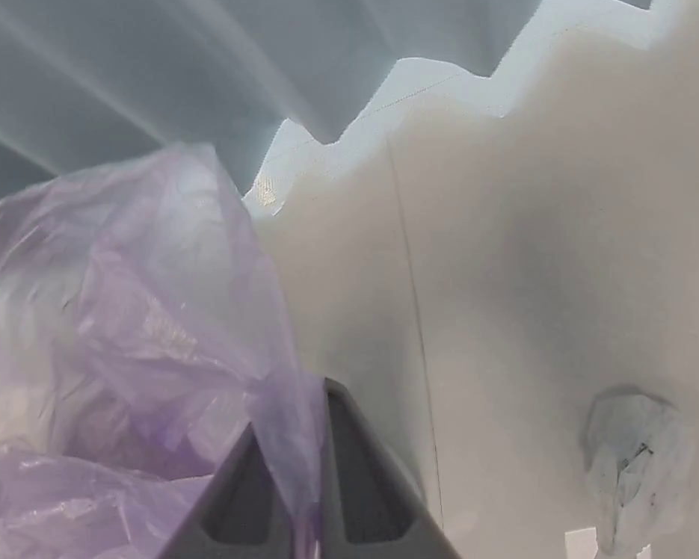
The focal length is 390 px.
Question: Tell me the distance between the point at (316, 318) and the point at (480, 182). (in cm)
Answer: Approx. 23.3 cm.

Question: Which is the closer of the two, the point at (316, 318) or the point at (463, 275)?
Answer: The point at (463, 275).

Question: Depth of the point at (468, 167) from the viewer? (in cm)
Answer: Approx. 39.9 cm.

Question: Is the point at (365, 55) more than 30 cm from where the picture was taken?
Answer: Yes.

Question: How much is the distance from the point at (468, 167) to the point at (422, 153)? (in cm)
Answer: Approx. 6.3 cm.

Question: I want to know how far the point at (202, 114) is from the camera. (in cm)
Answer: Approx. 42.1 cm.

Question: what is distance between the point at (202, 114) and the point at (463, 275)
(in cm)
Answer: Approx. 35.3 cm.

